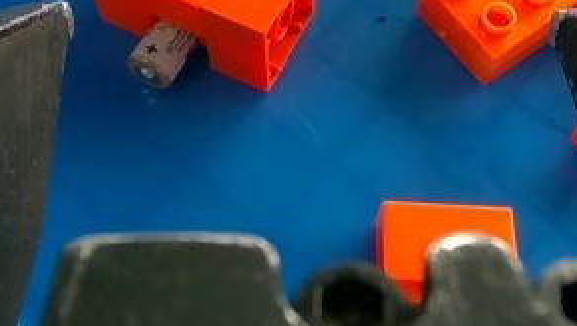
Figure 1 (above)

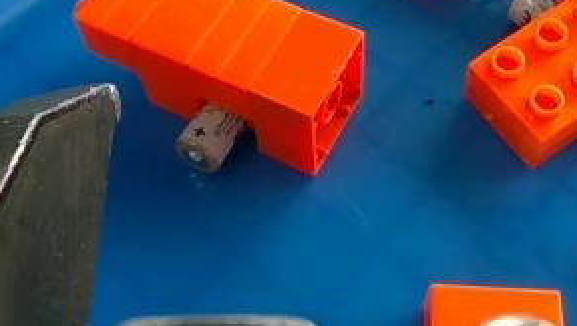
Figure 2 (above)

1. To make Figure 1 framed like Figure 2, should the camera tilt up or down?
Up
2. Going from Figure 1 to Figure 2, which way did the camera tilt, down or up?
Up
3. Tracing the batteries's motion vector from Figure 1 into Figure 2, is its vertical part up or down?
Down
